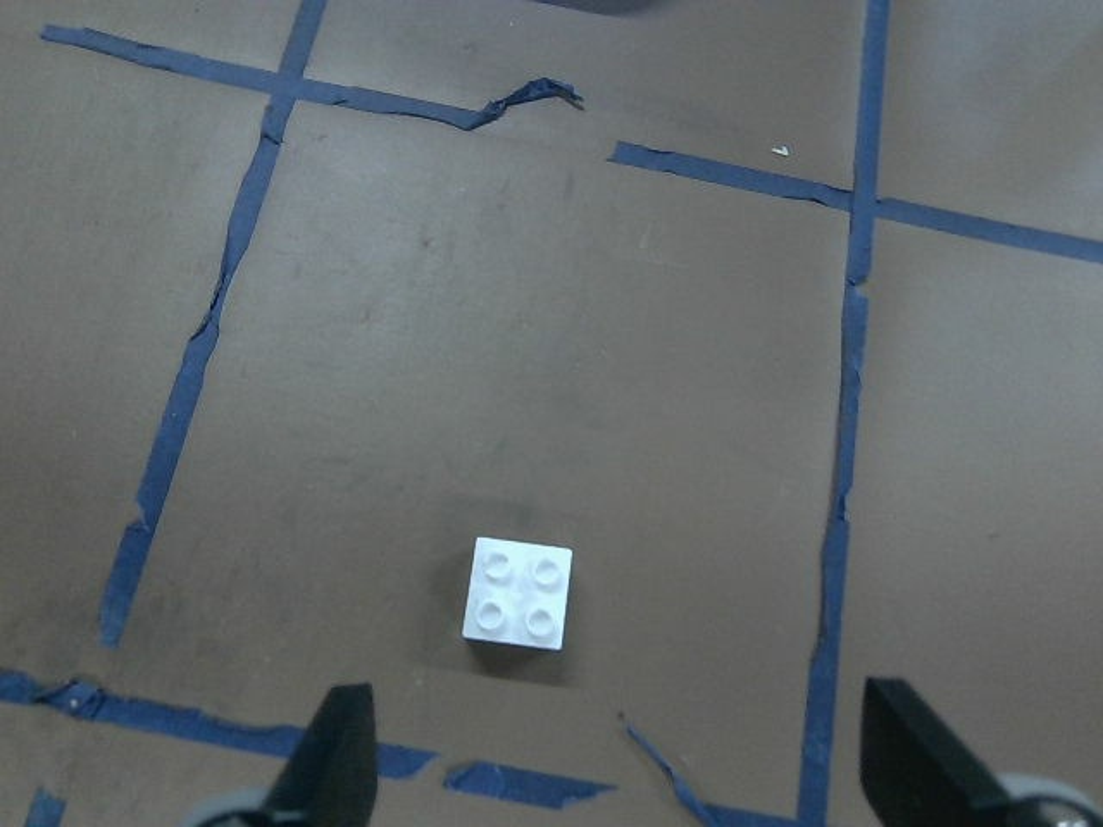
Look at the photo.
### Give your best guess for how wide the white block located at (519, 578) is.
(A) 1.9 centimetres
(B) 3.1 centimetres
(B) 3.1 centimetres

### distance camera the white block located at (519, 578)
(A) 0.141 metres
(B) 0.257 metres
(B) 0.257 metres

